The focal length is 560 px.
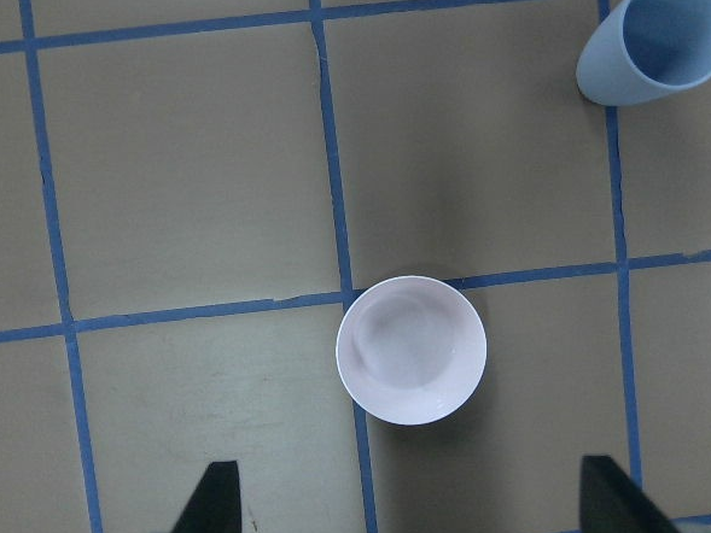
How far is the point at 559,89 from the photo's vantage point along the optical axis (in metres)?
0.470

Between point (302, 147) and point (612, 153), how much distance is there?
263mm

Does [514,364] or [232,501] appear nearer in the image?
[232,501]

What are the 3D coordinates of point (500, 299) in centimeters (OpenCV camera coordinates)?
(12.4, 2.8, 47.8)

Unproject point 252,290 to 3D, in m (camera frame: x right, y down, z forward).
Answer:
(-0.087, 0.020, 0.476)

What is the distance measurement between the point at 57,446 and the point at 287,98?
356 mm

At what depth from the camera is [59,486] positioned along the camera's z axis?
0.483 m

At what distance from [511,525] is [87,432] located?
14.82 inches

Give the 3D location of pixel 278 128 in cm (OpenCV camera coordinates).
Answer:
(-6.4, -11.5, 46.9)

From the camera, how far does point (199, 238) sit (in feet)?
1.552

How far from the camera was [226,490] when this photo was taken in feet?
0.436

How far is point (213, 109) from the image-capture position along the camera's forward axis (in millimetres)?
467

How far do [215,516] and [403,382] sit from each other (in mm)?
364

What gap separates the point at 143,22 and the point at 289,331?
0.282 meters

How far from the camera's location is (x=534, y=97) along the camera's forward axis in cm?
47.0

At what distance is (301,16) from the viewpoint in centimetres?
46.4

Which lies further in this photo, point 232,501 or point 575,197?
point 575,197

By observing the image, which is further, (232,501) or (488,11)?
(488,11)

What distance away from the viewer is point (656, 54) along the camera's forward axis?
0.437 meters

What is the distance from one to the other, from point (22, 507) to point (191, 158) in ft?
1.096

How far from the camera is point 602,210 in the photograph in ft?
1.559
